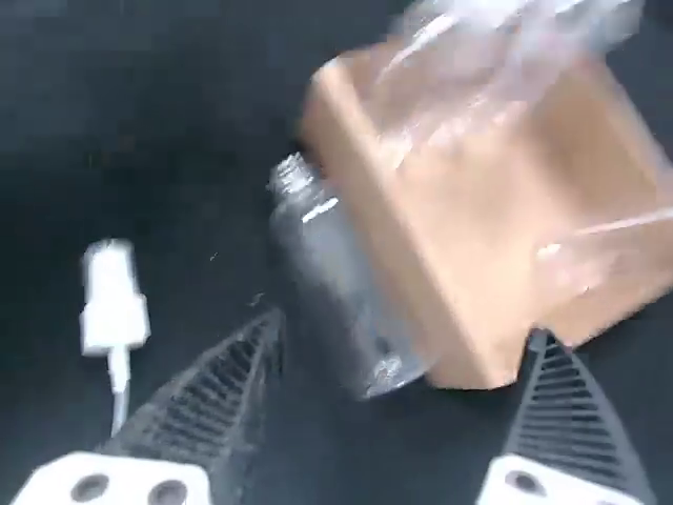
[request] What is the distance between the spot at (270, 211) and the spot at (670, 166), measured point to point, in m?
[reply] 0.287 m
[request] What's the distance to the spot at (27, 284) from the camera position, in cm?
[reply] 20.2 cm
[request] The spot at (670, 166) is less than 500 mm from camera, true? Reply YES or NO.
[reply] YES
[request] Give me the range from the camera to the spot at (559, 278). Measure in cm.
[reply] 28.5 cm
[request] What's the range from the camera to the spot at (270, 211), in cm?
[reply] 23.8 cm
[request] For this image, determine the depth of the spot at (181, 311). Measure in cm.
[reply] 21.5 cm
